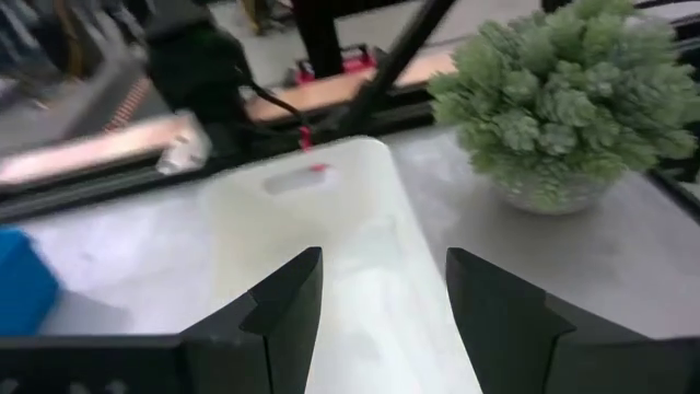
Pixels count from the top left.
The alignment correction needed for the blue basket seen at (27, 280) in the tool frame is 27 cm to the left and 10 cm down.
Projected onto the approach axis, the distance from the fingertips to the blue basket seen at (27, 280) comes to 14 cm.
